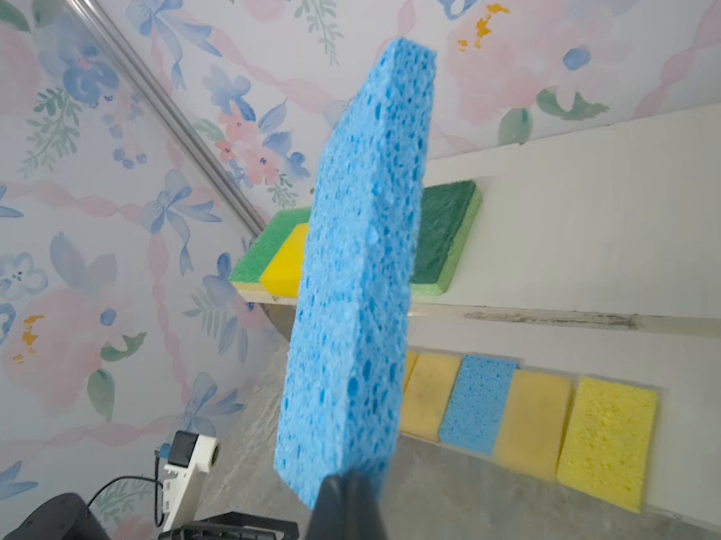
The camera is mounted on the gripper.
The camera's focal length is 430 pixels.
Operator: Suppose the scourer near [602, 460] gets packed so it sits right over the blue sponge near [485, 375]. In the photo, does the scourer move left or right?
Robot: left
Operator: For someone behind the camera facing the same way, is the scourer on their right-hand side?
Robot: yes
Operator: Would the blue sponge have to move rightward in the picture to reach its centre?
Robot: no
